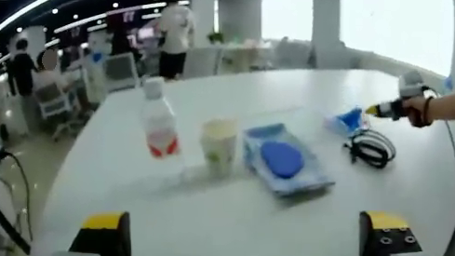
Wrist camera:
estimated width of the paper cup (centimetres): 5.2
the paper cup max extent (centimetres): 10.0
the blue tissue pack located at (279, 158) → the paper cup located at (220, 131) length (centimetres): 12.1
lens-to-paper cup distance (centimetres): 34.4
